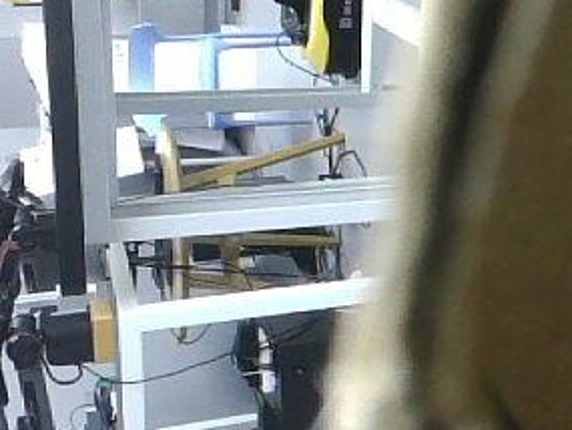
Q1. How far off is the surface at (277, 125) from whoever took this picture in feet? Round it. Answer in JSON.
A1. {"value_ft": 16}

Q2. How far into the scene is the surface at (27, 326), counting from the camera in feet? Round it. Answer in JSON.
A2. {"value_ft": 7}

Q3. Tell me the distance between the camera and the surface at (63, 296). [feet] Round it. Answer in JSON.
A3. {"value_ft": 7}

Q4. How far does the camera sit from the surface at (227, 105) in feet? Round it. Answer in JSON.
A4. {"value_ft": 11}

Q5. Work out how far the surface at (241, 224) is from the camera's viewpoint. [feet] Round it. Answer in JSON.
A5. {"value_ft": 7}

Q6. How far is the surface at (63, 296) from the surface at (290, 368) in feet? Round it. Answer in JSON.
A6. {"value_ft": 2}

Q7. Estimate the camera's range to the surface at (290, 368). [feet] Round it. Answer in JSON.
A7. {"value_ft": 8}

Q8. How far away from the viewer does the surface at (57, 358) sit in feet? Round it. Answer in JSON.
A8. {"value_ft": 7}

